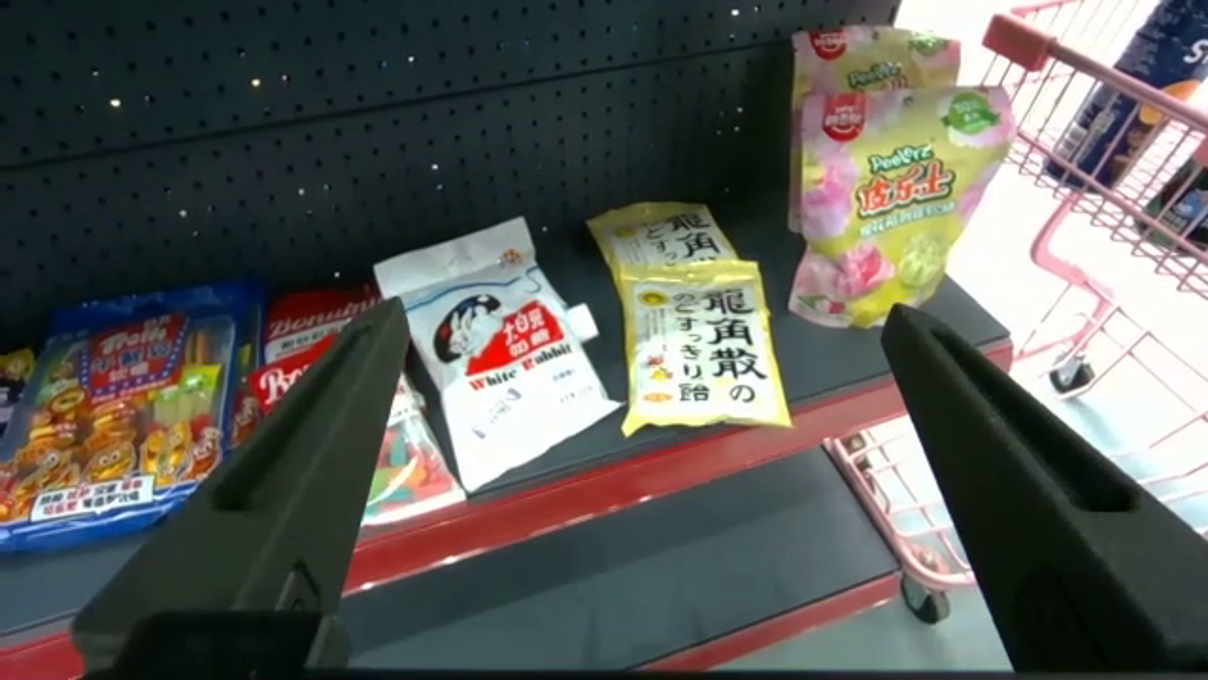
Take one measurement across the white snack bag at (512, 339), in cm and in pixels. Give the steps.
Real span ≈ 12.4 cm
Endpoints: (430, 375), (569, 315)
Apparent span = √((569 − 430)² + (375 − 315)²) = 151 px
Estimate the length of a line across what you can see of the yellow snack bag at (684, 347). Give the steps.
Real span ≈ 12.3 cm
Endpoints: (626, 351), (771, 342)
Apparent span = √((771 − 626)² + (351 − 342)²) = 145 px
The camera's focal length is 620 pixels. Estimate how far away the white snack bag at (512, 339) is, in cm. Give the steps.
Depth = focal length × real span / apparent span = 620 × 12.4 / 151 = 50.9 cm
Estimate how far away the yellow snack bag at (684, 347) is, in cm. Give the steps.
Depth = focal length × real span / apparent span = 620 × 12.3 / 145 = 52.6 cm
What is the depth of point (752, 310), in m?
0.550
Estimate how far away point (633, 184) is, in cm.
65.2
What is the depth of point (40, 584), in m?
0.403
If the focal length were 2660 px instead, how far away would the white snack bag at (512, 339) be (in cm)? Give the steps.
Depth = focal length × real span / apparent span = 2660 × 12.4 / 151 = 218.4 cm
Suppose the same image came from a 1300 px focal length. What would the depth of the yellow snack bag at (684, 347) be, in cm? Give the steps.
Depth = focal length × real span / apparent span = 1300 × 12.3 / 145 = 110.3 cm
